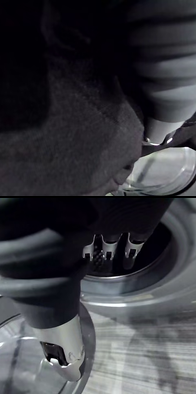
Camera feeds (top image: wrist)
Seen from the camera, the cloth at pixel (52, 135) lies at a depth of 6.4 cm.
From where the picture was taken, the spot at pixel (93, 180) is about 7.8 cm away.
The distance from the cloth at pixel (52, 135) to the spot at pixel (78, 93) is 2.6 cm.
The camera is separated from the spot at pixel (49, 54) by 6.9 cm.
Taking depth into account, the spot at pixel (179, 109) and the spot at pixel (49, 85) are 7.2 cm apart.
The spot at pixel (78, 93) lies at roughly 7.1 cm from the camera.
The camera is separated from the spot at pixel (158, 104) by 6.7 cm.
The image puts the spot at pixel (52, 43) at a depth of 7.0 cm.
